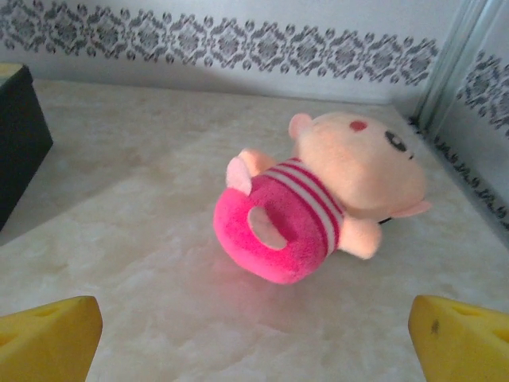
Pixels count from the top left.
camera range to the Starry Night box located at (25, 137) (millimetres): 294
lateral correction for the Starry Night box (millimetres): 217 to the left
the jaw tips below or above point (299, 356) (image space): above
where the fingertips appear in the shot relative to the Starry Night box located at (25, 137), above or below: below
